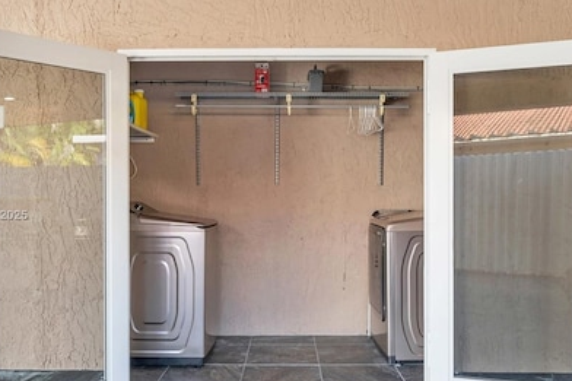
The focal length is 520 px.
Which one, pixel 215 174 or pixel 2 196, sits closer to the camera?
pixel 2 196

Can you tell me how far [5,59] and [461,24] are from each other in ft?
7.90

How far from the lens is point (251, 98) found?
172 inches

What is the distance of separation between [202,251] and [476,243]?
70.8 inches

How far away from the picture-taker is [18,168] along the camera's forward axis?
2.74 meters

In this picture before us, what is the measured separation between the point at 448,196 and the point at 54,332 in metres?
2.35

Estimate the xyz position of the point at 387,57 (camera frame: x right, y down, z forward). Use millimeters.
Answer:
(582, -755, 2974)

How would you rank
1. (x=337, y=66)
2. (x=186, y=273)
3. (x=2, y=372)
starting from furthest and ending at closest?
(x=337, y=66) → (x=186, y=273) → (x=2, y=372)

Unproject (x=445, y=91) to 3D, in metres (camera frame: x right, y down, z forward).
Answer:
(0.88, -0.54, 2.84)

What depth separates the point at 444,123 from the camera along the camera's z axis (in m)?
2.83

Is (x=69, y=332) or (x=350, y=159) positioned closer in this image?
(x=69, y=332)

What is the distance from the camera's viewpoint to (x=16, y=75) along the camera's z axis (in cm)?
269

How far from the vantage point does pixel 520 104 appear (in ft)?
9.06

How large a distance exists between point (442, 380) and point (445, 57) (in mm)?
1773

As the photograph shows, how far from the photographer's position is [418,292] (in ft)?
11.6

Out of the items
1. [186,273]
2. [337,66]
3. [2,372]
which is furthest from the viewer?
[337,66]

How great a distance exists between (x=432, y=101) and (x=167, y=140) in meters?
2.40

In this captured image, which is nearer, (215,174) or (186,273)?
(186,273)

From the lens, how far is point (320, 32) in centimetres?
299

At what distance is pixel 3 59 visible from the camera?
2.60 metres

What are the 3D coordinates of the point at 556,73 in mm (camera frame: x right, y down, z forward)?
(1407, -605, 2663)

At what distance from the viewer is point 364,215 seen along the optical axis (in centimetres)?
438

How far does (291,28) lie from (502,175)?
144cm
